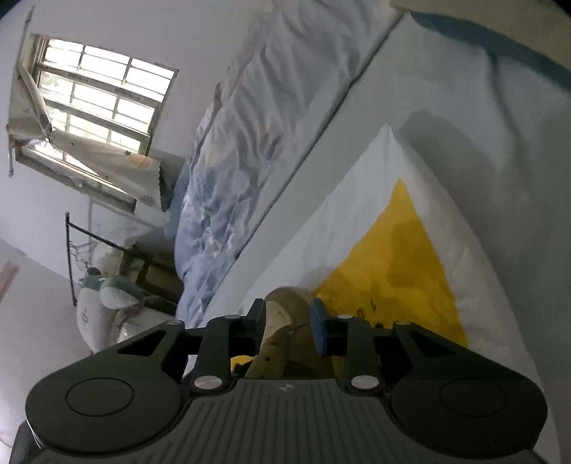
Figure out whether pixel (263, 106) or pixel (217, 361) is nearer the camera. pixel (217, 361)
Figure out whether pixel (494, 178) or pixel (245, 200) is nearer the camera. pixel (494, 178)
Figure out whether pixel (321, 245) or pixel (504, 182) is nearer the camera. pixel (504, 182)
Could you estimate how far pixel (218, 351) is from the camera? 7.1 cm
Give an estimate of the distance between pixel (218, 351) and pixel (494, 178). 18.0 cm
